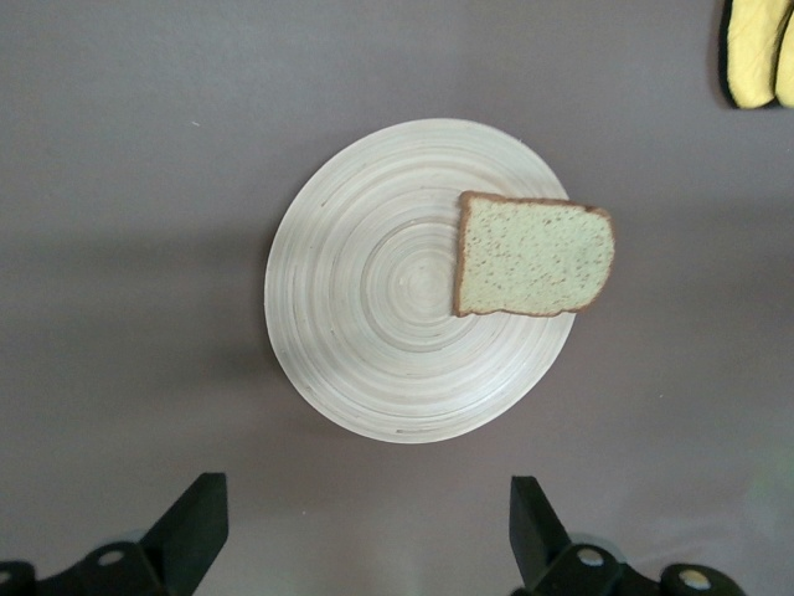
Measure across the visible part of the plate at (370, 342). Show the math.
Actual size ≈ 29.3 cm
Opposite edges: (407, 123), (427, 442)
Size in pixels = sqrt((427 - 407)^2 + (442 - 123)^2) = 320 px
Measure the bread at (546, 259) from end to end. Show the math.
Actual size ≈ 14.1 cm
Opposite edges: (458, 253), (611, 264)
Size in pixels = sqrt((611 - 458)^2 + (264 - 253)^2) = 153 px
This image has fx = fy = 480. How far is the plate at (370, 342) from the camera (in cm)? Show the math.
Distance = focal length * actual size / size in pixels = 480 * 29.3 / 320 = 44.0 cm
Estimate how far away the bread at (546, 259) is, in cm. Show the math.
Distance = focal length * actual size / size in pixels = 480 * 14.1 / 153 = 44.2 cm
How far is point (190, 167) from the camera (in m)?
0.37
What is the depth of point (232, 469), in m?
0.45
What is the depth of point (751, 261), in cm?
56.8
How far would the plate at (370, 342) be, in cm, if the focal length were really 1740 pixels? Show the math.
Distance = focal length * actual size / size in pixels = 1740 * 29.3 / 320 = 159.3 cm
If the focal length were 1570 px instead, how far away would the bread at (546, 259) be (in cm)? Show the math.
Distance = focal length * actual size / size in pixels = 1570 * 14.1 / 153 = 144.7 cm
